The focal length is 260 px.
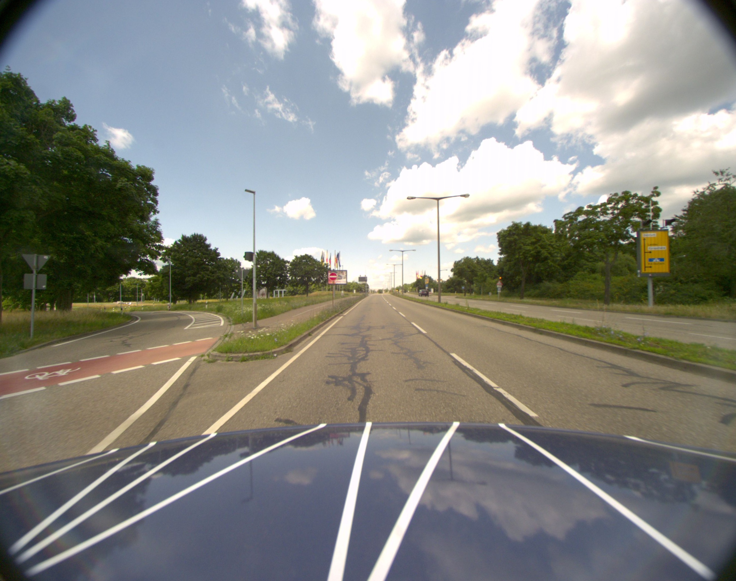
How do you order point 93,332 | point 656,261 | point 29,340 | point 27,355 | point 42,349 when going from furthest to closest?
1. point 656,261
2. point 93,332
3. point 29,340
4. point 42,349
5. point 27,355

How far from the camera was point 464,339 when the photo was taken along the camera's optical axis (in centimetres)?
876

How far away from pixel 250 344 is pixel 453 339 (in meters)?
6.35

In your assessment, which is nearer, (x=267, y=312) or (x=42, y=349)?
(x=42, y=349)

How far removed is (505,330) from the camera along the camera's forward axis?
10109 mm

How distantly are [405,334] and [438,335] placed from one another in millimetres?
1219

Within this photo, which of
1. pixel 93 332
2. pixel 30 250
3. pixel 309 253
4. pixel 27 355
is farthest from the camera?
pixel 309 253

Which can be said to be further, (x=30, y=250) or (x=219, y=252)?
(x=219, y=252)

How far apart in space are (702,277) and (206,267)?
6660cm

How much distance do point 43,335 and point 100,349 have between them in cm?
494

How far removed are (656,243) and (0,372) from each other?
1228 inches

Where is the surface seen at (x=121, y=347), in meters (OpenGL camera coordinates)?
(-8.95, -1.96, -9.35)

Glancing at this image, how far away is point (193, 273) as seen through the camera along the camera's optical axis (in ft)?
160

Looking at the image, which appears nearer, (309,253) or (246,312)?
(246,312)

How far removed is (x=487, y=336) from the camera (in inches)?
360

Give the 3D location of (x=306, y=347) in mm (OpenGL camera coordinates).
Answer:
(-1917, -1654, -7847)

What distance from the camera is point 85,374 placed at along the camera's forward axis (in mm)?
6028

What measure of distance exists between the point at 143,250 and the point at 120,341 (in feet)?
49.3

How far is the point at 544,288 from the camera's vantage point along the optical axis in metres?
38.7

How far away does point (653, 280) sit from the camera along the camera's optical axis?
24158 mm

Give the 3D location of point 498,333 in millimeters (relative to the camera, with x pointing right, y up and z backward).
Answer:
(4823, -1492, -9657)

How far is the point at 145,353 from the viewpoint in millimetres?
8024

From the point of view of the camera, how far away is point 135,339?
11128 millimetres
